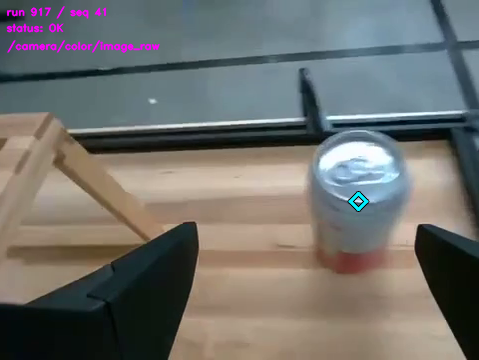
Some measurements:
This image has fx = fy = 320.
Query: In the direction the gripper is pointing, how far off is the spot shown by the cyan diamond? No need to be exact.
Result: About 80 millimetres.
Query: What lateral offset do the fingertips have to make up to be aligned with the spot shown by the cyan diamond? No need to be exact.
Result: 34 millimetres to the right.
